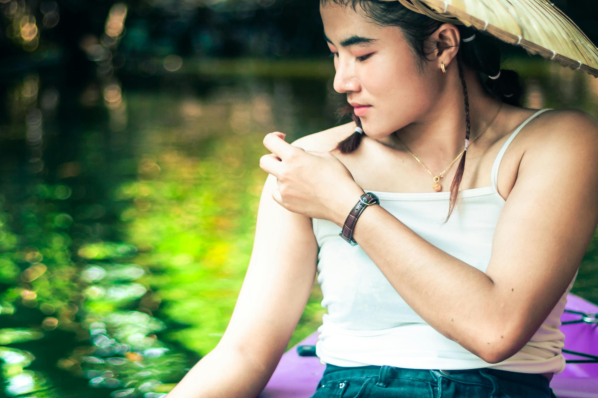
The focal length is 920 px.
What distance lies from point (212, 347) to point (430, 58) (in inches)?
70.0

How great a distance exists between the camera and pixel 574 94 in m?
8.92

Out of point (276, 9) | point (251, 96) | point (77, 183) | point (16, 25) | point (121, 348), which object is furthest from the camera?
point (276, 9)

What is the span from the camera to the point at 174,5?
46.6 feet

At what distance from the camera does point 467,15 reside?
1248 mm

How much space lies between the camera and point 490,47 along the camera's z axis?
1.46m

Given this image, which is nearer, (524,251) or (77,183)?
(524,251)

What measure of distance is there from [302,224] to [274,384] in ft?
1.24

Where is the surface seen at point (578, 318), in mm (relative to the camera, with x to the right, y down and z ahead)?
(662, 285, 2226)

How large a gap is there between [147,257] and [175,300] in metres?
0.55

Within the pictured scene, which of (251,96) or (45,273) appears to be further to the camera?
(251,96)

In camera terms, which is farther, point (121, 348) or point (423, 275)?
point (121, 348)

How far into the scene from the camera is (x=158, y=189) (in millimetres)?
4993

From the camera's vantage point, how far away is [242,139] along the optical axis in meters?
6.62

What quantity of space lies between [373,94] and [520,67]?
11.1 m

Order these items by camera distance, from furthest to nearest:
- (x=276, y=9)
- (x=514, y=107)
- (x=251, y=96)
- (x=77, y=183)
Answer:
1. (x=276, y=9)
2. (x=251, y=96)
3. (x=77, y=183)
4. (x=514, y=107)

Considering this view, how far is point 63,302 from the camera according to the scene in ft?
10.5

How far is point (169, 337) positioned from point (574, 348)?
50.8 inches

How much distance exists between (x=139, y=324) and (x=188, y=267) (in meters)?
0.64

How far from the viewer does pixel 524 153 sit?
54.4 inches

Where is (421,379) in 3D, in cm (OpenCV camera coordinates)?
(18, 26, 135)

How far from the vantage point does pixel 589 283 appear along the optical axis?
3.49m

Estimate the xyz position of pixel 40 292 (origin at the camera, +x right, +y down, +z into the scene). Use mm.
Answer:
(-945, 339, 3302)
